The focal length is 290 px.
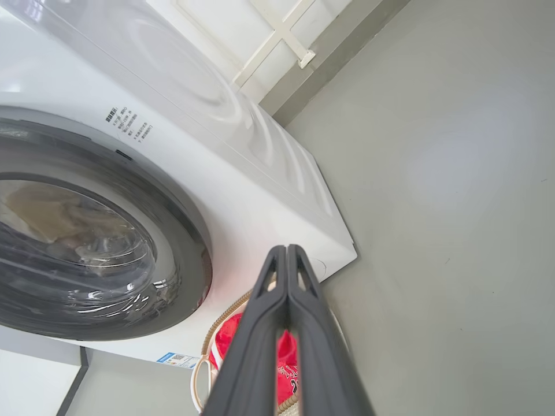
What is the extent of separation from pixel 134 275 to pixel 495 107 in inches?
31.30

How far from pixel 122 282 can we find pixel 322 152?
70.7 cm

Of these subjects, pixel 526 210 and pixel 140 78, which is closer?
pixel 140 78

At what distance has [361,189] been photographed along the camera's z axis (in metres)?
0.742

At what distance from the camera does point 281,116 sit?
126.0 cm

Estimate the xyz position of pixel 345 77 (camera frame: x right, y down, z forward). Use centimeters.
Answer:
(25.7, -50.2, 112.5)

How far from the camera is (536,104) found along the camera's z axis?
0.521 meters

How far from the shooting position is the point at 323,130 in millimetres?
1036

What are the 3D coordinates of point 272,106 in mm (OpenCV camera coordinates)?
(-29, -455, 1305)

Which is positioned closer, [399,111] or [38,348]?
[399,111]

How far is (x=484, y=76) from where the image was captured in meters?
0.641

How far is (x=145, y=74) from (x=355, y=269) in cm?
52.7

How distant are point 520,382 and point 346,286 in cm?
32.6

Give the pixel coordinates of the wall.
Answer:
[209, 22]

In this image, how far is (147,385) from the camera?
100.6 cm

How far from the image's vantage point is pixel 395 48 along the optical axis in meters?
0.971

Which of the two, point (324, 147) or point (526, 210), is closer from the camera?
point (526, 210)

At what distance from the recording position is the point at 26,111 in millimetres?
331
